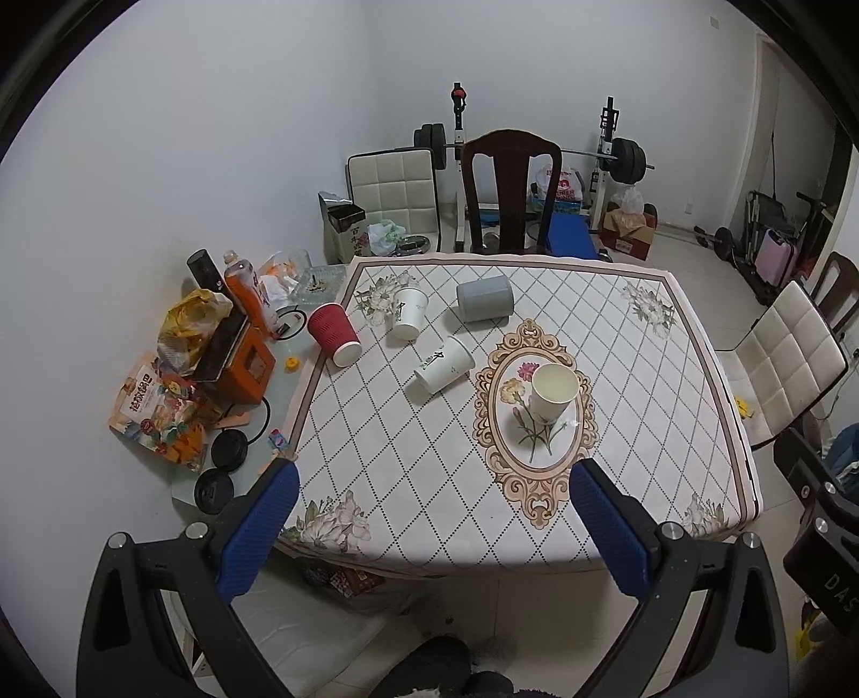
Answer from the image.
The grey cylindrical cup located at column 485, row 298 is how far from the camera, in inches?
24.3 in.
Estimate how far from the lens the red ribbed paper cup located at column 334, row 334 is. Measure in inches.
23.5 in.
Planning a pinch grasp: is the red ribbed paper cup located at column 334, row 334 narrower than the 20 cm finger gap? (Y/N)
Y.
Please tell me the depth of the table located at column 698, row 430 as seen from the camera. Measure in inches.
18.3 in.
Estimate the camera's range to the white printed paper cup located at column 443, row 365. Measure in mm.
543 mm.
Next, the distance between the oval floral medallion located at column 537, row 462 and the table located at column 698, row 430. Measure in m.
0.343 m.
